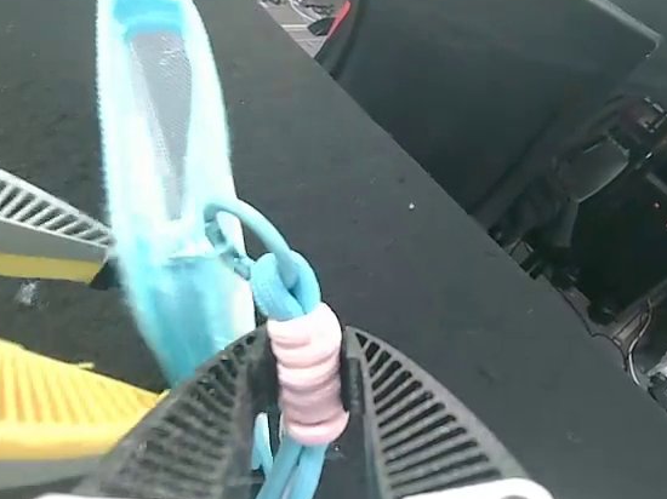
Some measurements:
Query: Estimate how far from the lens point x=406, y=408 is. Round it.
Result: Approximately 10 centimetres.
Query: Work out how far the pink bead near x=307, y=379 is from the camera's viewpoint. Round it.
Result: Approximately 12 centimetres.
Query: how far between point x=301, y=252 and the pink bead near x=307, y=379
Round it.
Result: Approximately 29 centimetres.
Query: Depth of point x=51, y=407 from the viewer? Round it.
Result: Approximately 10 centimetres.
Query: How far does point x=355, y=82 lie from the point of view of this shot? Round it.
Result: Approximately 77 centimetres.
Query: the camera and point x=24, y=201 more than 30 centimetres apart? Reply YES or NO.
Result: NO.
